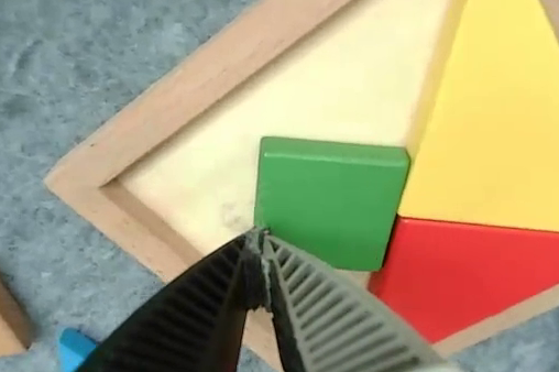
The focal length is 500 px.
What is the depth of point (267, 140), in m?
0.118
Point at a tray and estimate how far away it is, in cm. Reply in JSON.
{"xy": [212, 63], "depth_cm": 10.4}
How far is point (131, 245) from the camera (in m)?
0.129
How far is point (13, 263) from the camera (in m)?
0.144
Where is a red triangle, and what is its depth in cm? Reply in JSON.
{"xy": [486, 266], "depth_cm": 13.5}
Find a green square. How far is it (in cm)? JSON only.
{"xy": [328, 199], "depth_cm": 12.1}
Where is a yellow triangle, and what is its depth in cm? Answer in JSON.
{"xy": [510, 106], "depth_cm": 11.0}
